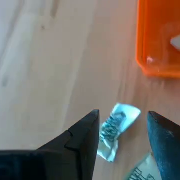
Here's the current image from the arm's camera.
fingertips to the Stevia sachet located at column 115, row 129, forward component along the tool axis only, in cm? 2.9 cm
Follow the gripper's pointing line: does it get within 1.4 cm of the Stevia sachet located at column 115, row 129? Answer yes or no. No
